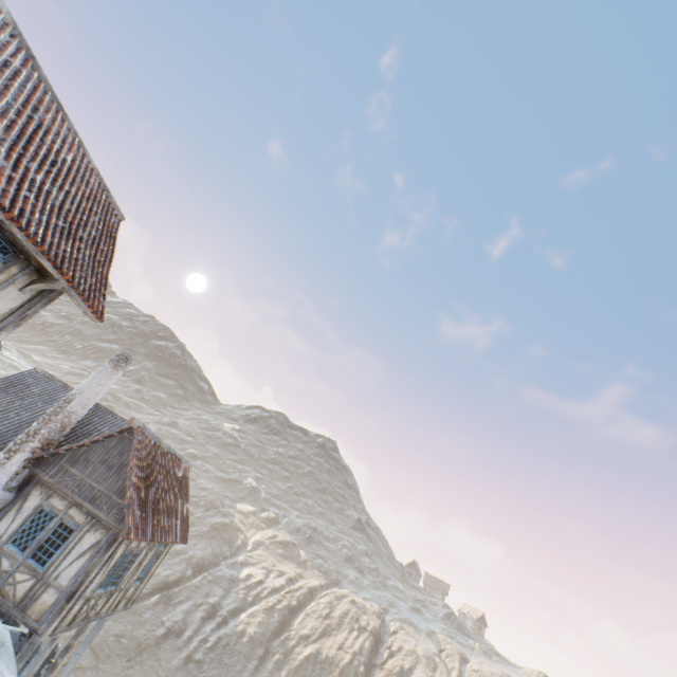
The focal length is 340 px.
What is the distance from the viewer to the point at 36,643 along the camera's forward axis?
10.8 metres

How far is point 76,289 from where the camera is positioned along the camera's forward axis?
7098 mm

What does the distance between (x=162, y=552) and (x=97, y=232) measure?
14681 mm

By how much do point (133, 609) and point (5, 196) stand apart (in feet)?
122

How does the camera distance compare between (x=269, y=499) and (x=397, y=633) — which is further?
(x=269, y=499)

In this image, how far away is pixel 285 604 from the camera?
1523 inches

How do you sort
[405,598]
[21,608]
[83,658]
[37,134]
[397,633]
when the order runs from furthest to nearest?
[405,598] → [397,633] → [83,658] → [21,608] → [37,134]

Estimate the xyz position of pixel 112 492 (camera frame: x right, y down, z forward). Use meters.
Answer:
(-7.90, 5.39, 11.84)

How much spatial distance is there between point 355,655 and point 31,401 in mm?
39548

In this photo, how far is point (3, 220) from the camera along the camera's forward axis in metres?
5.58

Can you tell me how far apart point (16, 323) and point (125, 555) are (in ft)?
32.6

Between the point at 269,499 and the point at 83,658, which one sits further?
the point at 269,499

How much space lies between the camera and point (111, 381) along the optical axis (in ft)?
45.7

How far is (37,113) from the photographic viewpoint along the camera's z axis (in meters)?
6.76

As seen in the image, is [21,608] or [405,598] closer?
[21,608]

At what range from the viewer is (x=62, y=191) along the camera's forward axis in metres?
7.22

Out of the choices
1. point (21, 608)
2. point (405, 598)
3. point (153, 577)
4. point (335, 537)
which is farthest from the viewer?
point (335, 537)

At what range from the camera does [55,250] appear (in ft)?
21.8

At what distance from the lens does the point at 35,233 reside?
20.0 ft

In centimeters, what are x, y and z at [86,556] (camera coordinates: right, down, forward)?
(-816, 707, 1095)

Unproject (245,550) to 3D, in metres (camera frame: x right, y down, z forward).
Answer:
(-12.91, 29.59, 47.22)

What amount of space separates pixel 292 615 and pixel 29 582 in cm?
3747

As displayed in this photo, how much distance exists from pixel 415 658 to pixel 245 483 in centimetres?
4183
